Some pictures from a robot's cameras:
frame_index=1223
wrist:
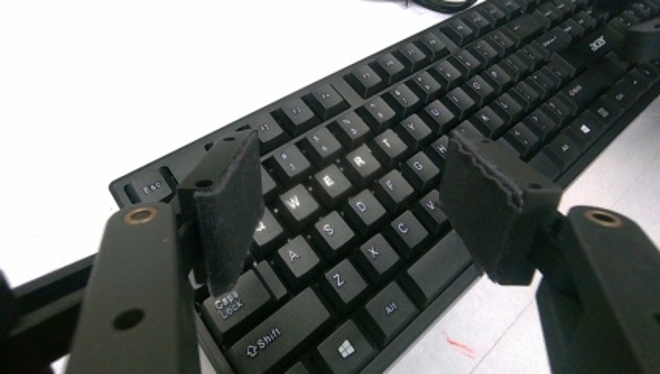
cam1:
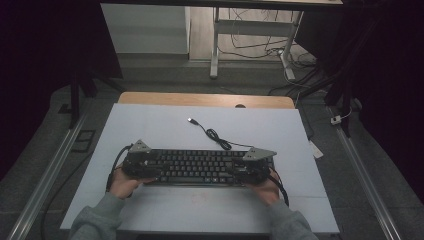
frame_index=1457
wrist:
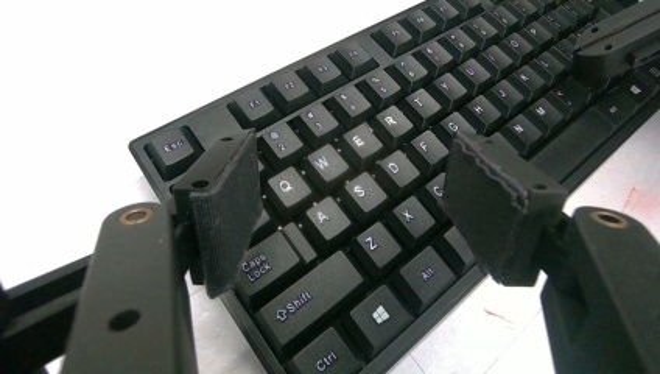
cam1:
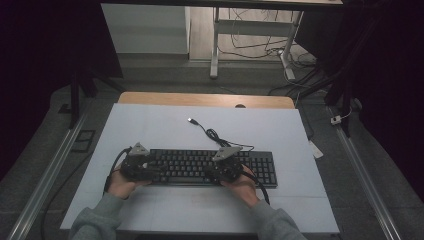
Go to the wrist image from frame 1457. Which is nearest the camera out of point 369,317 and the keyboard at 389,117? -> point 369,317
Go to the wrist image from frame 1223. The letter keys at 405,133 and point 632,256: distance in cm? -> Around 12.1 cm, point to point.
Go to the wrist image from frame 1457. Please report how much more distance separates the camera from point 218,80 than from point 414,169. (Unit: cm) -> Point 218,80 sits 3.3 cm further back.
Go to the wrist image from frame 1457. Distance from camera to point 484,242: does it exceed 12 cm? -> no
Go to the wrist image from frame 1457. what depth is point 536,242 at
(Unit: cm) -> Depth: 7.3 cm.
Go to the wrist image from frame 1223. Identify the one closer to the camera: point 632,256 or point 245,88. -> Point 632,256, I think.
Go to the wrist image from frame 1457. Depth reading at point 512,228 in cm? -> Roughly 7.3 cm from the viewpoint.
